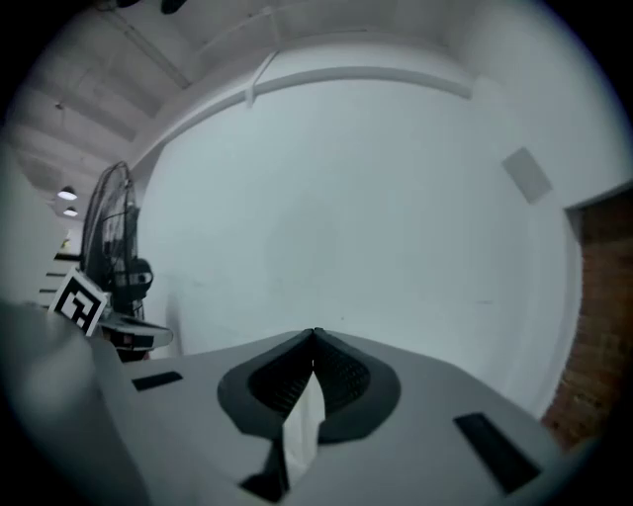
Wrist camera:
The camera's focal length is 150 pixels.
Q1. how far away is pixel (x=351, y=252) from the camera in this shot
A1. Somewhere near 40 cm.

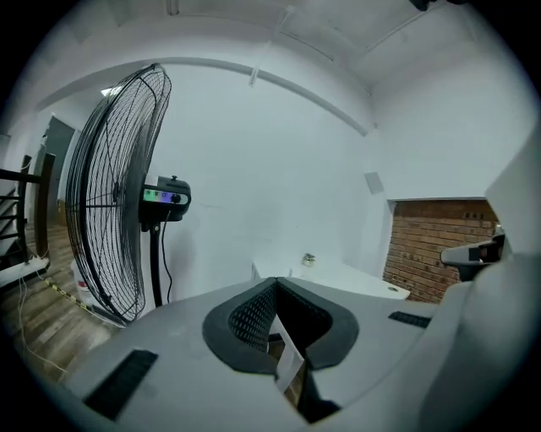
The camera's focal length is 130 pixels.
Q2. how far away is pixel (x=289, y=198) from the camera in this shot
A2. Somewhere near 79 cm.

